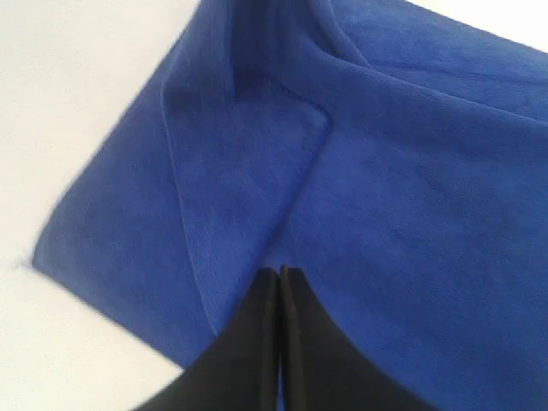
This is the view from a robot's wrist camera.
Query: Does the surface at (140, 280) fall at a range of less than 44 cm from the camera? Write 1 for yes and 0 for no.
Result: 1
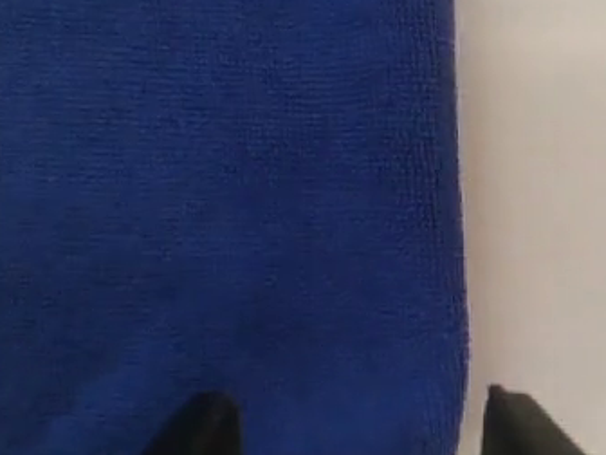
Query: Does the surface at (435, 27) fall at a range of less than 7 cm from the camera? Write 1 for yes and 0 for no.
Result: 0
